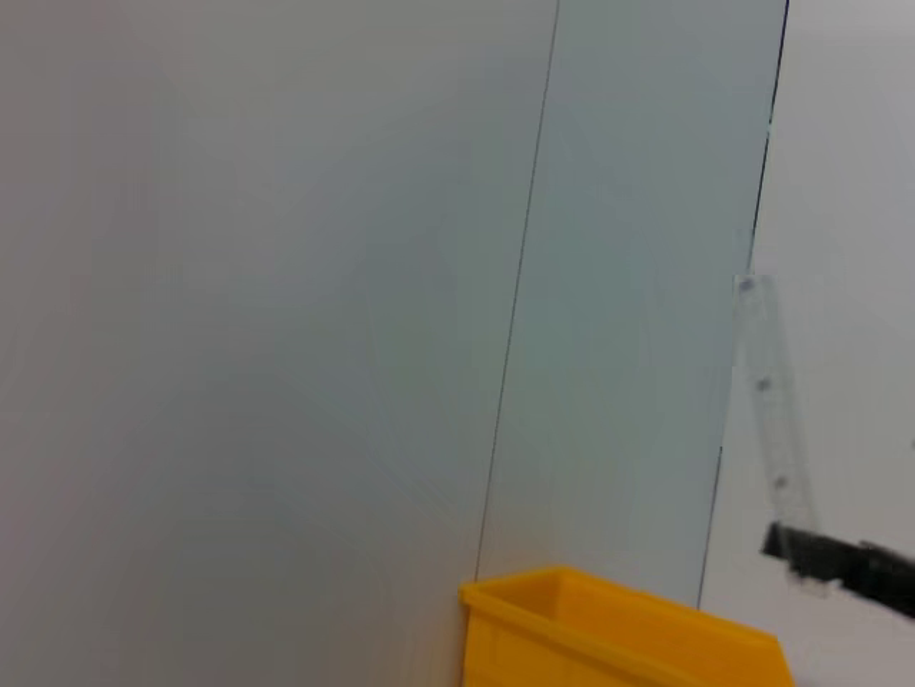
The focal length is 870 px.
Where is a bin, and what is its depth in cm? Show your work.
Position in the image: (541, 621)
Endpoints: (468, 627), (745, 627)
Size in the image = 745 - 468 = 277 px
True size ≈ 20.0 cm
Distance from the camera = focal length · true size / size in the image = 870 · 20.0 / 277 = 62.8 cm
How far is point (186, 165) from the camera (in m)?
0.431
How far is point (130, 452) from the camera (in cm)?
42.6
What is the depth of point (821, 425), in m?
0.888
